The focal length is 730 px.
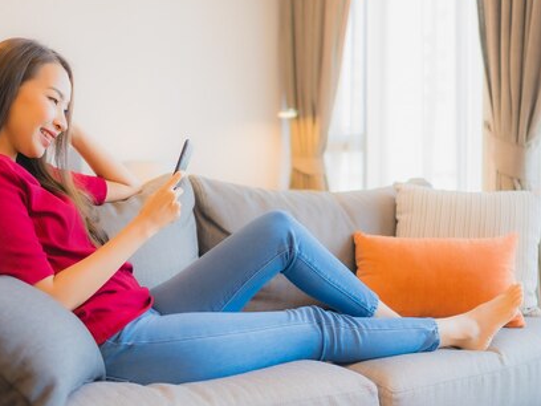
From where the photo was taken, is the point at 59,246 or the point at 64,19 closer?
the point at 59,246

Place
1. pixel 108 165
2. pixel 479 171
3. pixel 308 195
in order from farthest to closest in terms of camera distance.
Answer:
pixel 479 171 > pixel 308 195 > pixel 108 165

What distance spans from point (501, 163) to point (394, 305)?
1.10 m

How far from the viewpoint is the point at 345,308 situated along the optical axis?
192 centimetres

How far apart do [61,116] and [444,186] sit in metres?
2.30

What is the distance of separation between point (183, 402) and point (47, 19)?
3097 millimetres

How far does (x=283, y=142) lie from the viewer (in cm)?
488

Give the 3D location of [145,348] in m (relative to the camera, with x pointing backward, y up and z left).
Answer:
(-1.57, -0.31, 0.27)

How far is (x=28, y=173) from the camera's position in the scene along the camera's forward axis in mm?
1691

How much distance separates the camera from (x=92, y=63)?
412cm

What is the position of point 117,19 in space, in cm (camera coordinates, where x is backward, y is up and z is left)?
(-420, 105, 88)

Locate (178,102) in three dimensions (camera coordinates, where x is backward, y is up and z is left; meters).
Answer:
(-4.45, 0.61, 0.56)

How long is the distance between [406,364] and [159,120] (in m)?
2.93

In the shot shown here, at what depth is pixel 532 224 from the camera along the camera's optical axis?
245 centimetres

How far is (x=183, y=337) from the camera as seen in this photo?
5.21 feet

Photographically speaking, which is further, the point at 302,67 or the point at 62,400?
the point at 302,67

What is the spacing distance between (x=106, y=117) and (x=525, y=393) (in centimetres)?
294

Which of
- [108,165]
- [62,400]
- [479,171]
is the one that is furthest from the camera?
[479,171]

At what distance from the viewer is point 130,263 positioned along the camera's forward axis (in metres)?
1.98

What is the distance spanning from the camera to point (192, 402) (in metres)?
1.42

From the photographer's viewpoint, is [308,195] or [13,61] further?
[308,195]

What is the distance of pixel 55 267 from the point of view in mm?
1615

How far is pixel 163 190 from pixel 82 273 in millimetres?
256
